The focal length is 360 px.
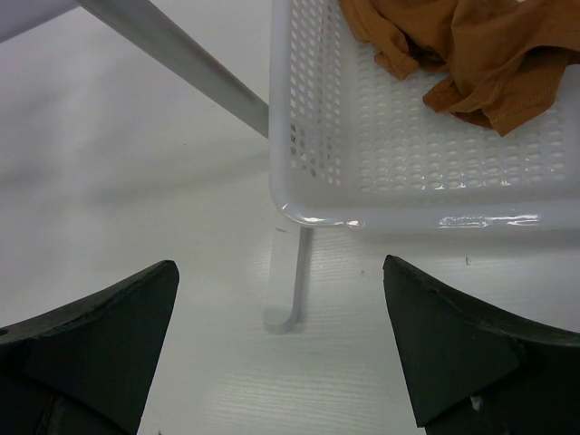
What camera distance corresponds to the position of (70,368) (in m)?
0.08

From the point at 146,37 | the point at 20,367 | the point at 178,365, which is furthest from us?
the point at 178,365

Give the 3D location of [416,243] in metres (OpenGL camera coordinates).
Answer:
(0.115, -0.022, -0.330)

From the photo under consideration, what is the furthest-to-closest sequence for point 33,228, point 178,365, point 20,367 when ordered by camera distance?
point 33,228
point 178,365
point 20,367

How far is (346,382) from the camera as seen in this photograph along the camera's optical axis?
336mm

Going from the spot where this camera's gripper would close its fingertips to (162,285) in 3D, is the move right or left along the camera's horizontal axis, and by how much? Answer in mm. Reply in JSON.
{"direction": "left", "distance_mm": 42}

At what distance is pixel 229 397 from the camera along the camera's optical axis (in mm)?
379

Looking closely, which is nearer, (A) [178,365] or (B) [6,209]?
(A) [178,365]

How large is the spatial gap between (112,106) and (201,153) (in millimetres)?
187

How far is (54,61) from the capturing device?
0.59m

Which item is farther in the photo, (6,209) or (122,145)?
(6,209)

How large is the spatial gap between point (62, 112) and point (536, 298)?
0.67 meters

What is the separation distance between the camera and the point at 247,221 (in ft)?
1.32

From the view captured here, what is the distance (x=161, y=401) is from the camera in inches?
16.18

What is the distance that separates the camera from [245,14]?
449 millimetres

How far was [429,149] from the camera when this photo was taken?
336mm

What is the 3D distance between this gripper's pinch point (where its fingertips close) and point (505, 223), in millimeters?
153

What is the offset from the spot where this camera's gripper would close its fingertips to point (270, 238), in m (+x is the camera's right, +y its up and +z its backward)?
(-0.018, -0.001, -0.240)

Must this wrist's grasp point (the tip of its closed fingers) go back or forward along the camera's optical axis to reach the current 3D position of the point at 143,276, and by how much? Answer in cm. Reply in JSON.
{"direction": "back", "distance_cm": 3.0}

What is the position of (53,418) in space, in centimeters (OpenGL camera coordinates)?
(-4.9, -4.1, -7.3)

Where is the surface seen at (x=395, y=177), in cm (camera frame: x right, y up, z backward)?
(10.0, 4.1, -34.6)

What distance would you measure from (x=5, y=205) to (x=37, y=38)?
0.976ft

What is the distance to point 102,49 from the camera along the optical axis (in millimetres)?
546

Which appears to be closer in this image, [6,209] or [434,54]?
[434,54]

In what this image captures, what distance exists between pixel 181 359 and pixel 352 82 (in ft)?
1.19

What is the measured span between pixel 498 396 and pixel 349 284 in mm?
284
